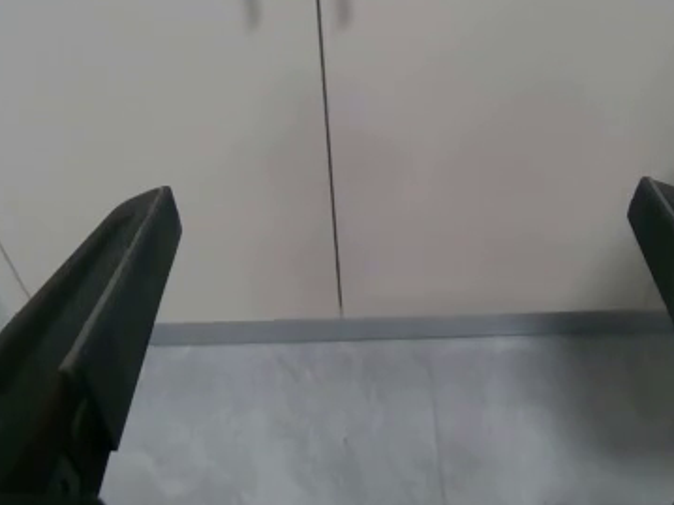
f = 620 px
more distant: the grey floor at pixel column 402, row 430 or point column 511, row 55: The grey floor at pixel column 402, row 430
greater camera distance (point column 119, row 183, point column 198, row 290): Point column 198, row 290
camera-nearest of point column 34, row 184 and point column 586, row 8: Point column 586, row 8
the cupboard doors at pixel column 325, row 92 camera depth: 61.3 cm
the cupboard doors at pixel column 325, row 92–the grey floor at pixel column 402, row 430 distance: 49.7 cm
